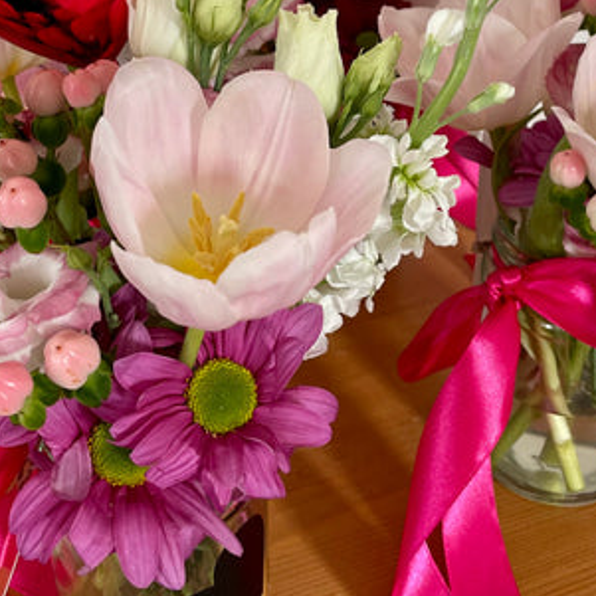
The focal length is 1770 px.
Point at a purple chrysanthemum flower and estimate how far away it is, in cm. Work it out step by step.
Pixel: (226, 406)
Edges: (119, 444), (321, 329)
Span in the image = √((321 - 119)² + (444 - 329)²) = 232 px
Actual span ≈ 6.1 cm
Depth = focal length · actual span / span in the image = 1770 · 6.1 / 232 = 46.5 cm
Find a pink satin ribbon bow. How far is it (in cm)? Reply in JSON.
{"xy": [464, 472], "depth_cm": 56.2}
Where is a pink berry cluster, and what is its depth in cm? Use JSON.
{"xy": [10, 163], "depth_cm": 45.7}
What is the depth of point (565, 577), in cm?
58.3
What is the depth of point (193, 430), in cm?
46.1
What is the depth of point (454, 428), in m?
0.566
